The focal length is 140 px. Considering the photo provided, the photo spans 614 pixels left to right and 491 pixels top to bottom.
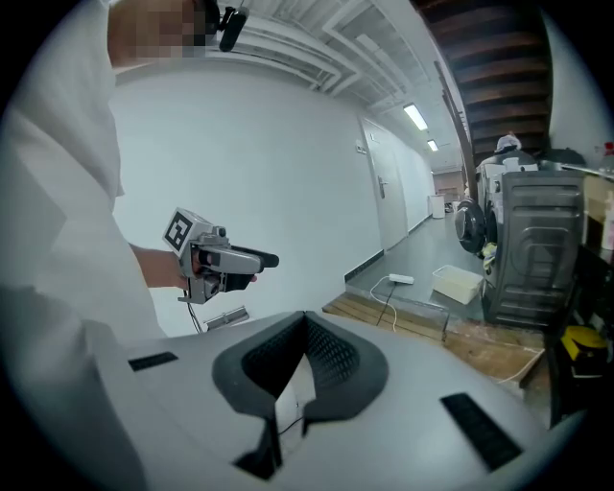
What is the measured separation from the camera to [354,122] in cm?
161.1

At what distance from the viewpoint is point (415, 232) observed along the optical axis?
274.2 cm

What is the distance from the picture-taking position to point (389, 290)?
1.185 m

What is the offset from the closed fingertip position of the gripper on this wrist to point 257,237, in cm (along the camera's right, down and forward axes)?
(-34.3, -8.9, 87.6)

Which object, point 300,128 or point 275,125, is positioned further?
point 300,128

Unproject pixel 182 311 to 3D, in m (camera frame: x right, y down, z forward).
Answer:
(-0.792, 0.438, 0.696)

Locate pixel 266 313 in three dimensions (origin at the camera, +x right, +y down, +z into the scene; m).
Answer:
(-0.317, 0.545, 1.022)

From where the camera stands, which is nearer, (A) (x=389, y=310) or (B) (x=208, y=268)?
(B) (x=208, y=268)

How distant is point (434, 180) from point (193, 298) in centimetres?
780.5

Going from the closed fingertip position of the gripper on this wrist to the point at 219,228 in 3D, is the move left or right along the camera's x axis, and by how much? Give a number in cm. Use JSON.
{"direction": "left", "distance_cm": 16.1}

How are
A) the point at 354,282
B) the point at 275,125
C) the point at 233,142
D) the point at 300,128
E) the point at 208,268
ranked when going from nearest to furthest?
the point at 208,268 < the point at 233,142 < the point at 275,125 < the point at 300,128 < the point at 354,282

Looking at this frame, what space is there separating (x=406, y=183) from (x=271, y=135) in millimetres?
2948

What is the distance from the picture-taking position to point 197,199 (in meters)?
0.747

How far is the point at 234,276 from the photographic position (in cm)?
25.3

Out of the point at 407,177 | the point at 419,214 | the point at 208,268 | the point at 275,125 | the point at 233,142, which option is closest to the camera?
the point at 208,268

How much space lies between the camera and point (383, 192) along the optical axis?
197.9 centimetres

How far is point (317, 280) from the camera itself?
129.7 cm

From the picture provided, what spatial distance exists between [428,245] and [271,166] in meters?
2.474

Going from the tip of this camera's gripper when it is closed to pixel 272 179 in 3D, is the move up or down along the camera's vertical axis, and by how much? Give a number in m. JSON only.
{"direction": "up", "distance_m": 0.529}

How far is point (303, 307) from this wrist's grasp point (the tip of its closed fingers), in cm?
123.1

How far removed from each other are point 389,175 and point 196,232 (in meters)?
2.711

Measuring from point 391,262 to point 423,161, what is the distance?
4795 mm

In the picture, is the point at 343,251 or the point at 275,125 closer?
the point at 275,125

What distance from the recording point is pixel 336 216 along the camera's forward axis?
141.1cm

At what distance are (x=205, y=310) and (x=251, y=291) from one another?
34.0cm

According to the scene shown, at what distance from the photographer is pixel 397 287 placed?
1.186 meters

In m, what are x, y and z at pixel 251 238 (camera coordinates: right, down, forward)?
(-0.384, -0.028, 0.958)
